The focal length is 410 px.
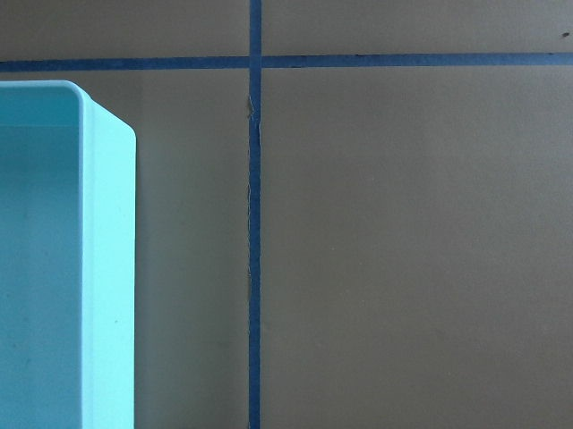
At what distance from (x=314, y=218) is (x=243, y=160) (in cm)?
8.0

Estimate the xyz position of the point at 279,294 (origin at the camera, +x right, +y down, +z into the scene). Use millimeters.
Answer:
(-7, 72, 363)

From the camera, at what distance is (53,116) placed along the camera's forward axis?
330 millimetres

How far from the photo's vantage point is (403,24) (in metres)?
0.354

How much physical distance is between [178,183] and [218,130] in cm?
5.8

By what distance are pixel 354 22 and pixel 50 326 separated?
1.243 feet

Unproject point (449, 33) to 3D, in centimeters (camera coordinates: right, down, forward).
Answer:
(13.9, -15.4, 35.3)

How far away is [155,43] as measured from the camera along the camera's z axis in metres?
0.363

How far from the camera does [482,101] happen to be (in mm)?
353

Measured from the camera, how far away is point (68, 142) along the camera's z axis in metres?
0.364

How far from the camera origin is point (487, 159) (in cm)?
35.4

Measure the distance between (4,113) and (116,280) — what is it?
161 millimetres

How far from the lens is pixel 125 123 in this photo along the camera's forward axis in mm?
364

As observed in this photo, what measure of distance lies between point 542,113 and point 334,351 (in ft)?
0.889

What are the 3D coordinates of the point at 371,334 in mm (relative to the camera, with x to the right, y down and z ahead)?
(73, 106, 361)

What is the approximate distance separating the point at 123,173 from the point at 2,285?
0.161 meters

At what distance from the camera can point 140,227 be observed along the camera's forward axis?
0.366 metres

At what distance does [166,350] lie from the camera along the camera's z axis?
36.8cm
